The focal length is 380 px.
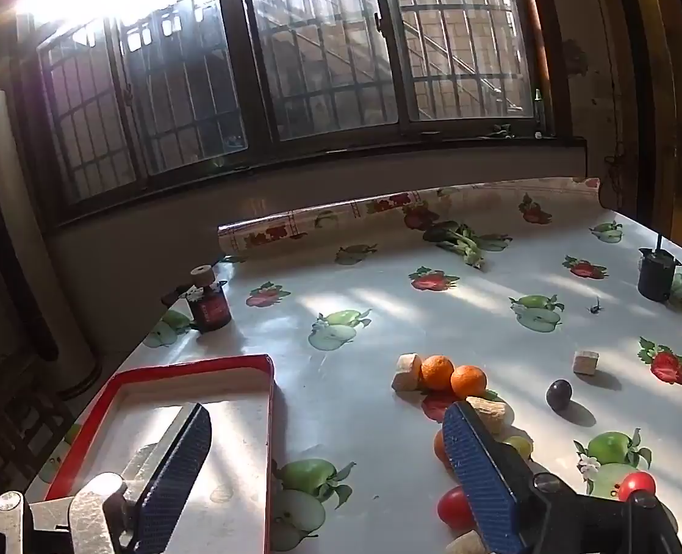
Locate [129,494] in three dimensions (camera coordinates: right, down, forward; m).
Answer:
(-0.048, 0.048, 0.064)

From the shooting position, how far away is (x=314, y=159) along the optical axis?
57.87 inches

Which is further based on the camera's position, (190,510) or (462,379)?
(462,379)

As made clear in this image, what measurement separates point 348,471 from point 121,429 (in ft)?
0.842

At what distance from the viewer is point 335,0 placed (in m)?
1.306

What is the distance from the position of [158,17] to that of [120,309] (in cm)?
157.0

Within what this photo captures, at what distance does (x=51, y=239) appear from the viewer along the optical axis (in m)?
1.671

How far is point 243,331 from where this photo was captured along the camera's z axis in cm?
52.0

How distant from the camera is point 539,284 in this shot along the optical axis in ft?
1.650

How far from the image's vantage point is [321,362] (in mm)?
427

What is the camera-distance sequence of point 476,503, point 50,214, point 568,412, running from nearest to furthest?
point 476,503, point 568,412, point 50,214

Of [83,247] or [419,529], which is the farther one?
[83,247]

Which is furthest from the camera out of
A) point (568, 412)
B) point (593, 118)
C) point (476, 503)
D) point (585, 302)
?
point (593, 118)

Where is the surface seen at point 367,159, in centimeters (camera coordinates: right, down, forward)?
(10.7, -46.6, 144.2)

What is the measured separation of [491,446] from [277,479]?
0.822ft

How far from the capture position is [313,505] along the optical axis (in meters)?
0.253

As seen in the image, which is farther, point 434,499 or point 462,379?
point 462,379

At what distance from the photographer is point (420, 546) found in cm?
20.6

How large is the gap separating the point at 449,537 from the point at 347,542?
0.240 ft

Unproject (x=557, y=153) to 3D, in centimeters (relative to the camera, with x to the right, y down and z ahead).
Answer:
(89.5, -52.6, 131.7)

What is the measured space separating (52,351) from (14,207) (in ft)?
2.561

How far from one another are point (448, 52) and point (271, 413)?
1.642m

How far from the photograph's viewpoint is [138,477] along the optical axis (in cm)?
7.1
